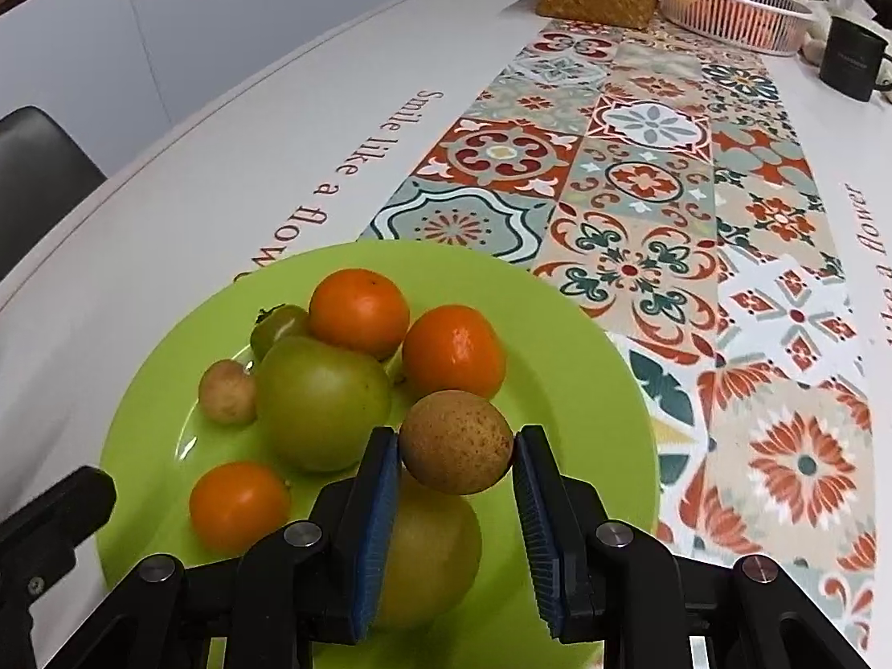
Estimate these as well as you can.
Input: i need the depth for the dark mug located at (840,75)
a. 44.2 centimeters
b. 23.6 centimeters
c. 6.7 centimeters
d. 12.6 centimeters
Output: a.
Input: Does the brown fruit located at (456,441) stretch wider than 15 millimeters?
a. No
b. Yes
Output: b.
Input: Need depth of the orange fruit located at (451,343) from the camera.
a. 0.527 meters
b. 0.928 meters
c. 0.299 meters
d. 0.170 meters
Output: d.
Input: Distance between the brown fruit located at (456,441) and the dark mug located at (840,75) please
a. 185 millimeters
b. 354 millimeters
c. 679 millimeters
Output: c.
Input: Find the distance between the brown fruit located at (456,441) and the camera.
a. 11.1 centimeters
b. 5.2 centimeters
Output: a.
